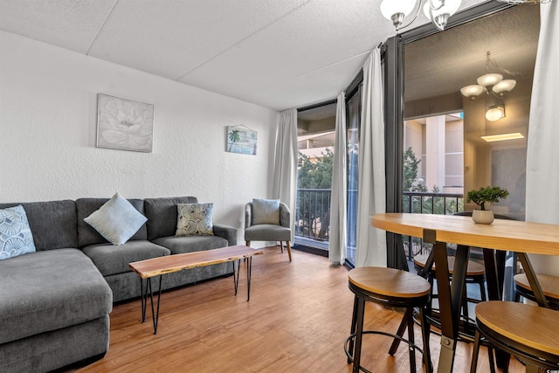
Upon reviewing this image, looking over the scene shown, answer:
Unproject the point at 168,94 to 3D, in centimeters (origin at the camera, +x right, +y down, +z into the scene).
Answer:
(-144, -119, 349)

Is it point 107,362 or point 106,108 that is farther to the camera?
point 106,108

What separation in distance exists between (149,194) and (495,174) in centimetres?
345

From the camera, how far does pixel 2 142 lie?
8.00 feet

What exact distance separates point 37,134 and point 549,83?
13.3ft

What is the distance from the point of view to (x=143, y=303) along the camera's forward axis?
212cm

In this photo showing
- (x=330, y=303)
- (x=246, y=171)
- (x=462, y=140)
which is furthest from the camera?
(x=246, y=171)

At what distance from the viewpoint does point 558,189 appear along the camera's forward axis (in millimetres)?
1522

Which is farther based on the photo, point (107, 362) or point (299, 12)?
point (299, 12)

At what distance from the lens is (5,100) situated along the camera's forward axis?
8.08ft

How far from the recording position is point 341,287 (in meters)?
2.81

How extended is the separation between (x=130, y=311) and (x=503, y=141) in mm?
3096

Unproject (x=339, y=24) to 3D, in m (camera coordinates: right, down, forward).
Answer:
(0.49, -1.32, 2.19)

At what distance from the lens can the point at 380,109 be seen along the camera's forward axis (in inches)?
102

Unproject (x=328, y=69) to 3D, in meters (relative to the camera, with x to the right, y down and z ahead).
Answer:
(0.56, -1.33, 3.07)

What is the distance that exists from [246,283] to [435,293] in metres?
1.80

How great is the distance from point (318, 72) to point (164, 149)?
84.2 inches

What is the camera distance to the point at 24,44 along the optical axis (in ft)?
8.30

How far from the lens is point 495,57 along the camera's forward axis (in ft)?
6.23

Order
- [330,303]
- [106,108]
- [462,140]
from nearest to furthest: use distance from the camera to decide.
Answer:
[462,140] < [330,303] < [106,108]

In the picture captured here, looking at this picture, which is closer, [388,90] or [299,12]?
[299,12]

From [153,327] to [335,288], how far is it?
1.71m

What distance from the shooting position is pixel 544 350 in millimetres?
825
